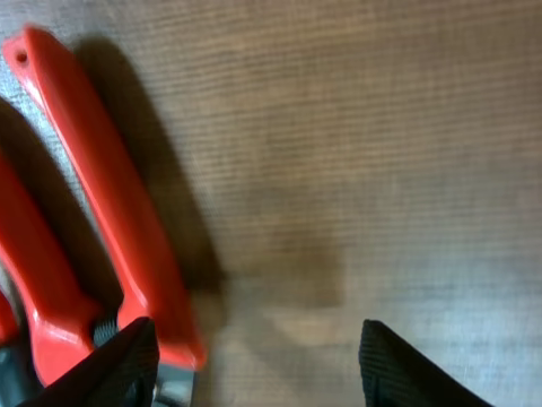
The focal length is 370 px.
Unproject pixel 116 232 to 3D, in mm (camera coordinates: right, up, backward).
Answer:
(-41, -8, -95)

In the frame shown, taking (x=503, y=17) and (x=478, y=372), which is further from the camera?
(x=478, y=372)

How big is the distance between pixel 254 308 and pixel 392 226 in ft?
0.159

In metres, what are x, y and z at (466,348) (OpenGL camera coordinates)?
(0.060, -0.045, -0.114)

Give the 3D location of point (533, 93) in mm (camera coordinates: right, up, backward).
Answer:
(69, 29, -98)

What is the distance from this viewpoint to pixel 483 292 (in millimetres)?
110

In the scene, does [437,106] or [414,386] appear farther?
[437,106]

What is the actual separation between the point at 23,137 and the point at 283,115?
0.256ft

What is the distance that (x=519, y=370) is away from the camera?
0.115m

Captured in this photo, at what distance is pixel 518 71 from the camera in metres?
0.097

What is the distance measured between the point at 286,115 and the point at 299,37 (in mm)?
21

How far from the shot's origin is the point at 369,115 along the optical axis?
101 mm

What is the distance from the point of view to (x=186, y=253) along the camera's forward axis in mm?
112

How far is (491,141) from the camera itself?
0.331ft

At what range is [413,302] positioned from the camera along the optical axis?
11.2 cm

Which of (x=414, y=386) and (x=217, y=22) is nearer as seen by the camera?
(x=414, y=386)

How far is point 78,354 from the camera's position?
0.347 feet

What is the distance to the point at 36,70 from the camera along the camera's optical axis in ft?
0.286

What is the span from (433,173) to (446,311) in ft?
0.139

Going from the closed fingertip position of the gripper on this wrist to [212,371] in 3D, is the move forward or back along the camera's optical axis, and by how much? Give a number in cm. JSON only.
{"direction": "forward", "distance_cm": 2.5}

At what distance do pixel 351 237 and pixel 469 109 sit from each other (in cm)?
4.7

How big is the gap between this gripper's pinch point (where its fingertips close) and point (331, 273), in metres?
0.030

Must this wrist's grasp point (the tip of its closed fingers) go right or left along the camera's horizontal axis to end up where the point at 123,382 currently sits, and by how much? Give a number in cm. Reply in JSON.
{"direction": "left", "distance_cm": 2.6}

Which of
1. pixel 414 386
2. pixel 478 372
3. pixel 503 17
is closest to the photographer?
pixel 414 386

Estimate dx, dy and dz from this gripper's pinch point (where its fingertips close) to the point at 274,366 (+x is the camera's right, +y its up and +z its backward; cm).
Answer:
(0.4, -1.8, -2.4)

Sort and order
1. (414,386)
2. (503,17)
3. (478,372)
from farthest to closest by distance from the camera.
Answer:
(478,372)
(503,17)
(414,386)

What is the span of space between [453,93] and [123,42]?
91mm
